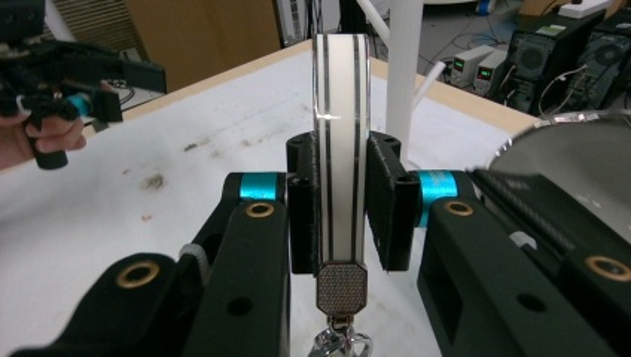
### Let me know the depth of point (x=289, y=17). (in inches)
80 in or so.

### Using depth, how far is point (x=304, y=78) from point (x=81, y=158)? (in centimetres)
Straight line: 33 cm.

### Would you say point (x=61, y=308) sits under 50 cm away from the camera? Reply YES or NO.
YES

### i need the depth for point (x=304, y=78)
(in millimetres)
Roughly 514 mm from the viewpoint.

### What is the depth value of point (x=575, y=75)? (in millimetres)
About 1357 mm from the camera.

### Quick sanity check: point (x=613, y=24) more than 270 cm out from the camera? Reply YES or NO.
NO

